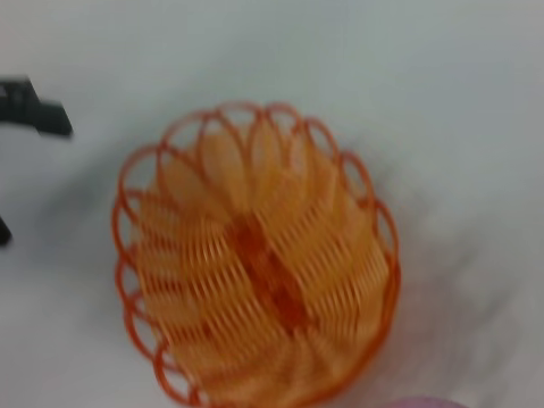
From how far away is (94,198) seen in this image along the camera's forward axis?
1.383 feet

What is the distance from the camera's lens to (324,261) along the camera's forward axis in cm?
32.1

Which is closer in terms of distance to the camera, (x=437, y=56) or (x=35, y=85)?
(x=437, y=56)

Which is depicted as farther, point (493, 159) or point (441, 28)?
point (441, 28)

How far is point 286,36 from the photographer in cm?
43.4

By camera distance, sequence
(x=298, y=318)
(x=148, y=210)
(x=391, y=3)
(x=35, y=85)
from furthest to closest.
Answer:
(x=35, y=85) → (x=391, y=3) → (x=148, y=210) → (x=298, y=318)

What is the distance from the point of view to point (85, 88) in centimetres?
48.5

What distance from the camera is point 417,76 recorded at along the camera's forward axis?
0.377 metres

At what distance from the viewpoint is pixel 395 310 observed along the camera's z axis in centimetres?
30.8

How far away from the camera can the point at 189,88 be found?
443 millimetres

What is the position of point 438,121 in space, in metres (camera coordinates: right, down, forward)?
(0.086, -0.043, 0.355)

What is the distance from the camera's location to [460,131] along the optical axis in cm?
34.7

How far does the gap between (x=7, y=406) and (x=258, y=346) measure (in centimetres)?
14.7

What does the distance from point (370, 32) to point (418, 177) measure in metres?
0.112

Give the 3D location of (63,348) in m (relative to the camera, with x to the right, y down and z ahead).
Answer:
(-0.111, 0.077, 0.368)

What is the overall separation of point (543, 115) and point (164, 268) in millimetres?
198
